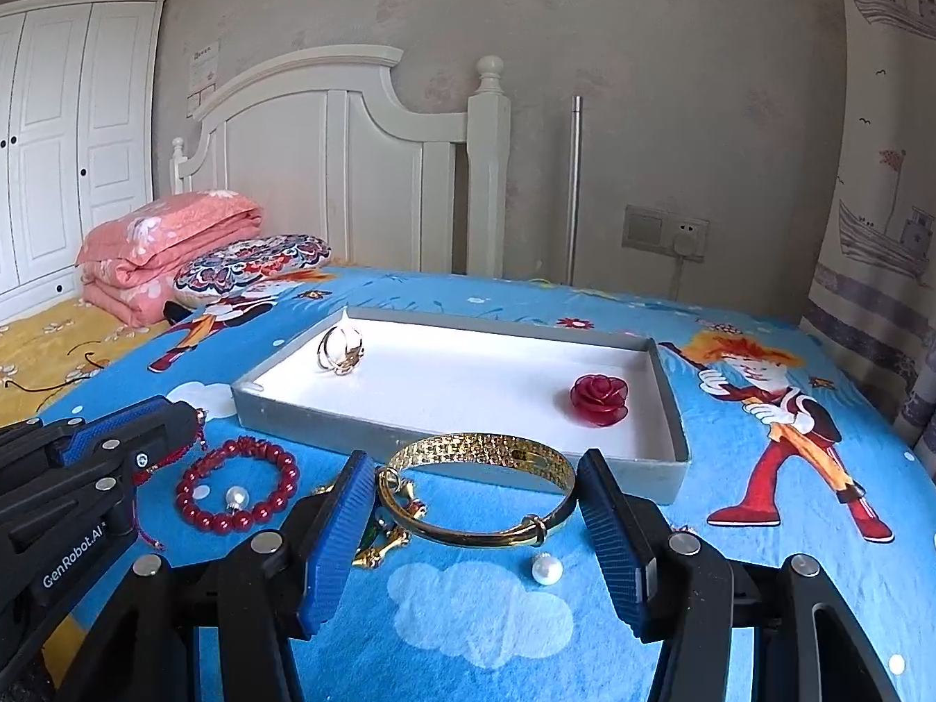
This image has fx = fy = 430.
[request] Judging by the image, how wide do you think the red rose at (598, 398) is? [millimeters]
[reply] For the red rose at (598, 398), the width is 39 millimeters.
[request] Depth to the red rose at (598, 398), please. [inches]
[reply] Looking through the camera, the red rose at (598, 398) is about 11.2 inches away.
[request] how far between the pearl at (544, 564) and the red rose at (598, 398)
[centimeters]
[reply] Taking depth into account, the pearl at (544, 564) and the red rose at (598, 398) are 13.7 centimeters apart.
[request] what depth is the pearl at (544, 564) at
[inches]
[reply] The distance between the lens and the pearl at (544, 564) is 7.0 inches.
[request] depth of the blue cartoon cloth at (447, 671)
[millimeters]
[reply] Looking through the camera, the blue cartoon cloth at (447, 671) is about 136 millimeters away.
